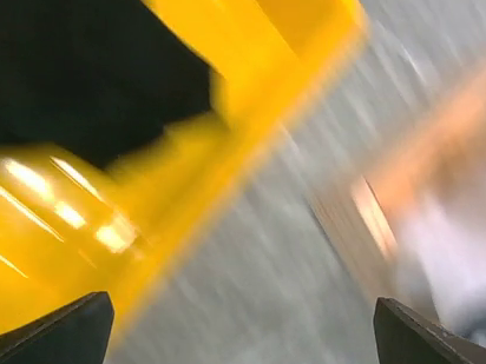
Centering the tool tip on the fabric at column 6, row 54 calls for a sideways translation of 126 mm to the left.
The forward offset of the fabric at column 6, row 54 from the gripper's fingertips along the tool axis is 143 mm.
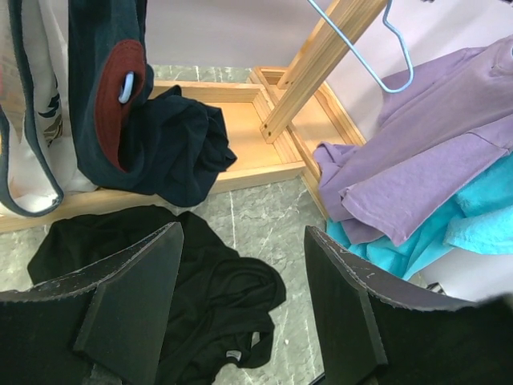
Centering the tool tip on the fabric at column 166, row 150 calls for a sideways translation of 122 mm to the left.
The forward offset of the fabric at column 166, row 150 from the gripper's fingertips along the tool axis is 244 mm.
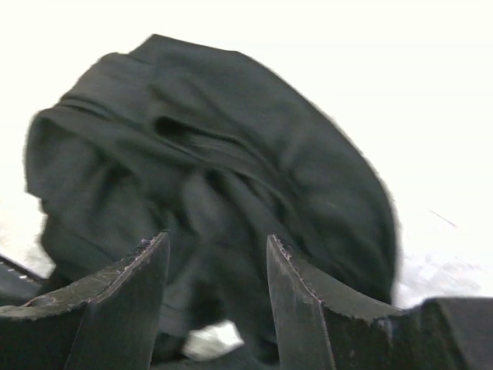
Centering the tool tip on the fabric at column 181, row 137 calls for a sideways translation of 24 mm to the left.
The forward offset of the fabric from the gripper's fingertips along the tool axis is 81 mm.
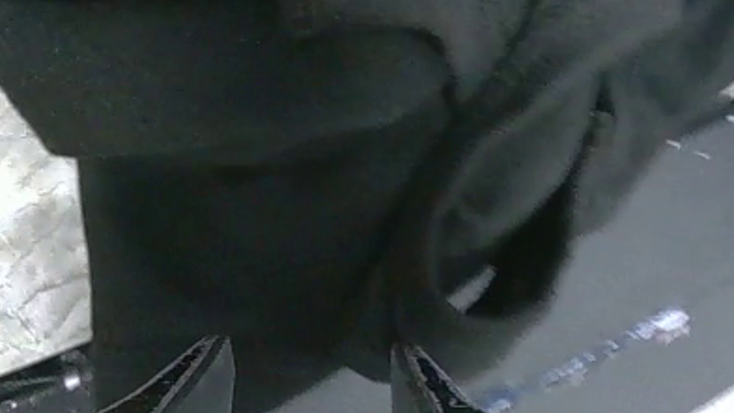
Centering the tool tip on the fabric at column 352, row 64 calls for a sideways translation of 8 mm to the right.
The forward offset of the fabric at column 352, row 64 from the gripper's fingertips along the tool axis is 19 mm.
